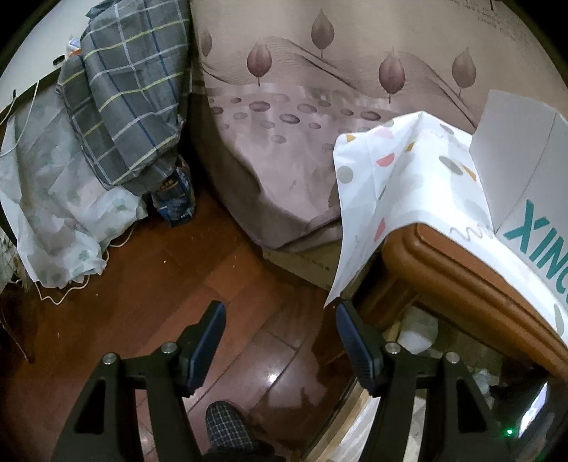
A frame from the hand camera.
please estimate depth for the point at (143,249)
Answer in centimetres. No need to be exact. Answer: around 72cm
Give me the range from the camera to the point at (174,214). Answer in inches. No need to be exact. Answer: around 30in
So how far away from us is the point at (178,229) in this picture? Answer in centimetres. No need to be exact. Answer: around 78cm
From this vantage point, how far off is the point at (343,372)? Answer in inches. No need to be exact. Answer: around 19in
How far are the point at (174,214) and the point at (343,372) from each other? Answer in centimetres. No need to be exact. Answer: around 78cm
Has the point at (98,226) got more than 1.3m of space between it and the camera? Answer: no
